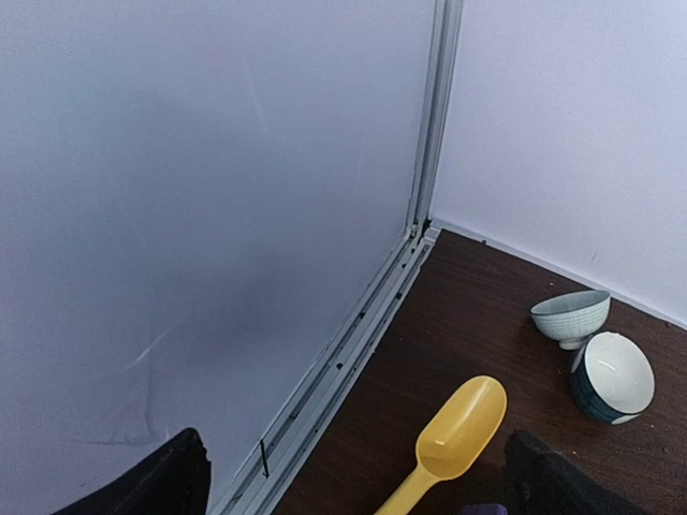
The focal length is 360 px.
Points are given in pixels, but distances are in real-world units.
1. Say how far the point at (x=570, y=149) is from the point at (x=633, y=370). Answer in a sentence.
I'd say 310 mm.
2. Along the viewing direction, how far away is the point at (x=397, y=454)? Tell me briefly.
Depth: 339 mm.
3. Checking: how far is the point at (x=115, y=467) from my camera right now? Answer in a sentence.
It's 165 mm away.
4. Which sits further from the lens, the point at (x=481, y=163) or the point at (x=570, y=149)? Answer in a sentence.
The point at (x=481, y=163) is more distant.
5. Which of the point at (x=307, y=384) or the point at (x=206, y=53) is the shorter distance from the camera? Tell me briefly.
Looks like the point at (x=206, y=53).
